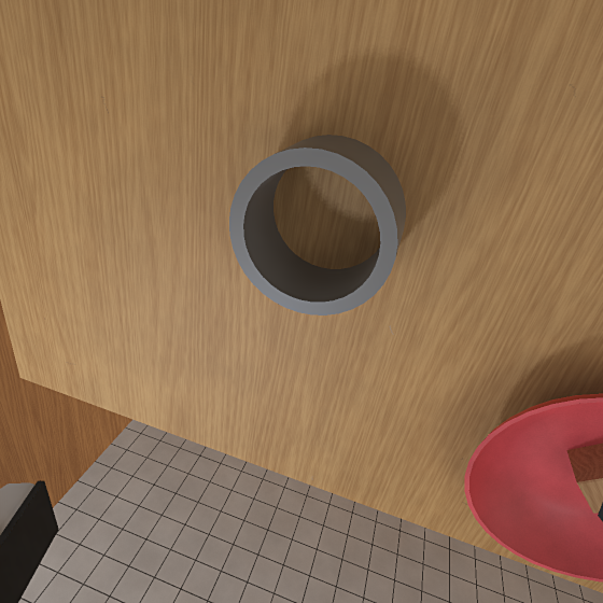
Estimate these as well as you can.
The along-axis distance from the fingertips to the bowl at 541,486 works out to 16.6 centimeters.
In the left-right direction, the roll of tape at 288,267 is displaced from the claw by 0.8 centimeters left.
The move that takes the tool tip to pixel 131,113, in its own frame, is 10.8 centimeters left, 7.3 centimeters up and 24.4 centimeters forward.
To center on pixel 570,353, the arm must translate right.
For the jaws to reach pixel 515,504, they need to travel 15.7 centimeters right, 19.2 centimeters down and 16.3 centimeters forward.
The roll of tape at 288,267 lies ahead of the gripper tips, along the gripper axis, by 19.7 centimeters.
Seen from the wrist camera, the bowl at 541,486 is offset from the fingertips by 17.6 centimeters right.
